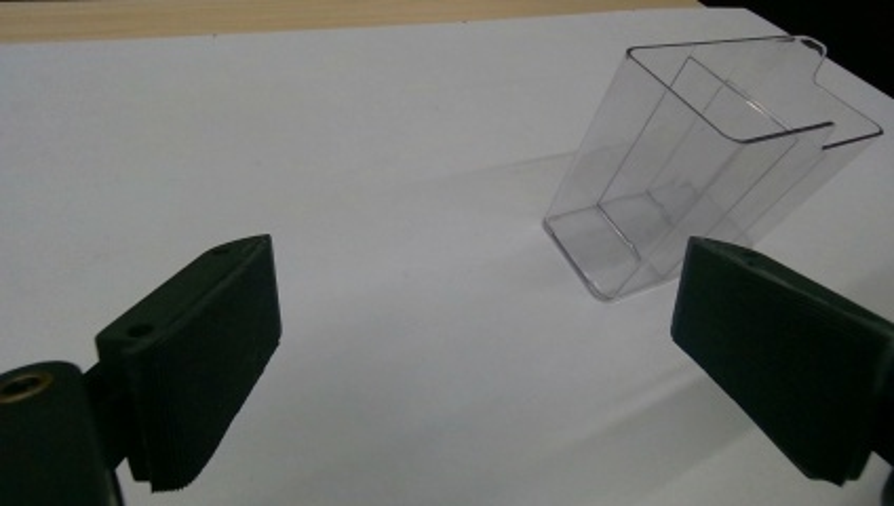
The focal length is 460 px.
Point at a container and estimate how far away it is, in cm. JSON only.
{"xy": [696, 167], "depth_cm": 16.7}
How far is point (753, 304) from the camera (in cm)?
8.1
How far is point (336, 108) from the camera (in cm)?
28.9
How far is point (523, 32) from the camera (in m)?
0.401
